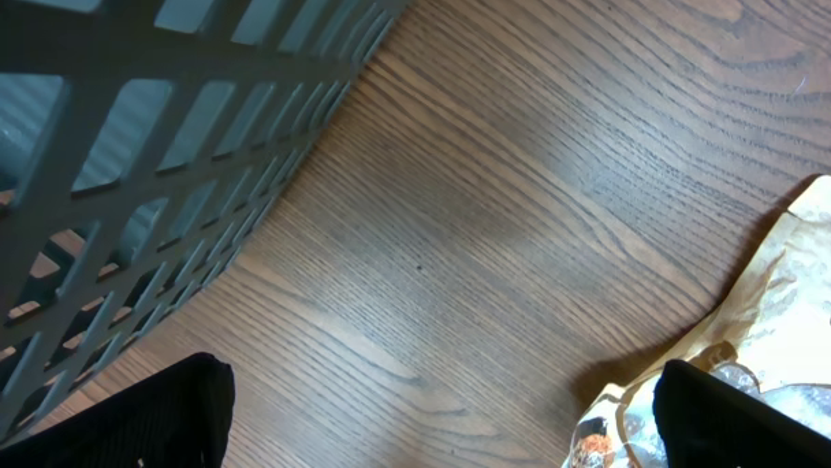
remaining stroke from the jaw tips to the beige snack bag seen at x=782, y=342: 11.0 cm.
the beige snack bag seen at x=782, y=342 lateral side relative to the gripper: Right.
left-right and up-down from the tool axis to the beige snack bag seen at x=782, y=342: Right: 18.2 cm, then down: 8.6 cm.
